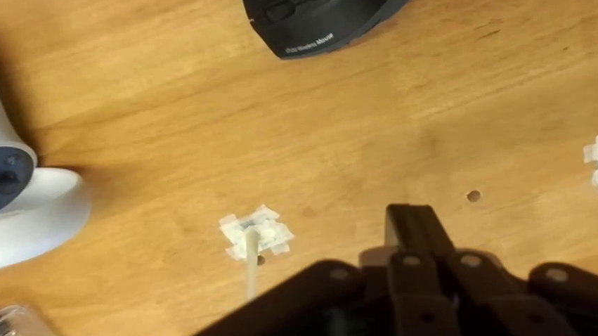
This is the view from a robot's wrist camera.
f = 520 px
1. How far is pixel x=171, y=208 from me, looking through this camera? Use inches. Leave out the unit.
13.9
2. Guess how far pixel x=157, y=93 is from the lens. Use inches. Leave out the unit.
12.3
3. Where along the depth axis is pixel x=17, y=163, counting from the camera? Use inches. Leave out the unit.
12.4
